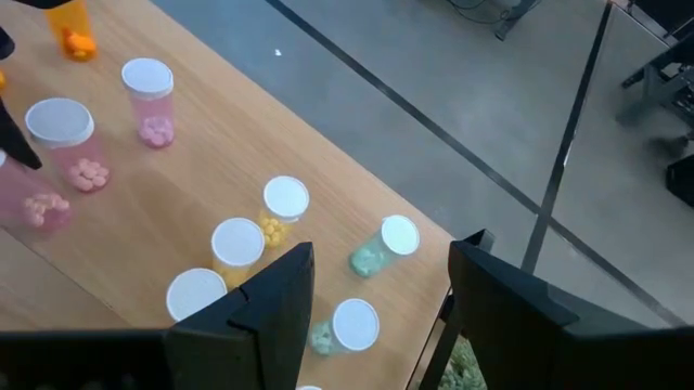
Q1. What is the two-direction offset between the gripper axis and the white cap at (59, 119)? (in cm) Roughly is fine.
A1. Left 16 centimeters / up 3 centimeters

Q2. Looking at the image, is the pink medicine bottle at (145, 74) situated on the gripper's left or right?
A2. Left

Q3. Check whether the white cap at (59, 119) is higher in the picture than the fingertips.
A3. Yes

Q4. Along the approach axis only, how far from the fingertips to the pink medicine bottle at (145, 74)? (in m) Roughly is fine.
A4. 0.12 meters

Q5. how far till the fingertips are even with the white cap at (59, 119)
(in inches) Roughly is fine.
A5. 3 inches

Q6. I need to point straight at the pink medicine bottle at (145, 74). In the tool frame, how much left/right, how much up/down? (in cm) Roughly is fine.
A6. Left 13 centimeters / up 5 centimeters

